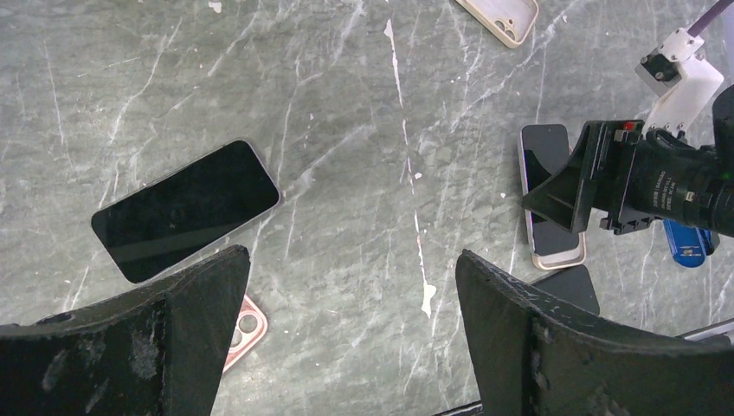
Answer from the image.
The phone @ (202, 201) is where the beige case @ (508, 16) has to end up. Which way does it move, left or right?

Left.

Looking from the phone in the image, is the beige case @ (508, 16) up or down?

Up.

